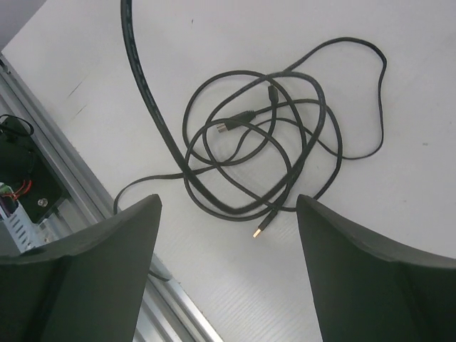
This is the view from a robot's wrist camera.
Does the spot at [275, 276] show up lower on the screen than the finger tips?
yes
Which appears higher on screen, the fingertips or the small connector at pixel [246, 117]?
the small connector at pixel [246, 117]
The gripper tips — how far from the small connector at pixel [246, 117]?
23.8 cm
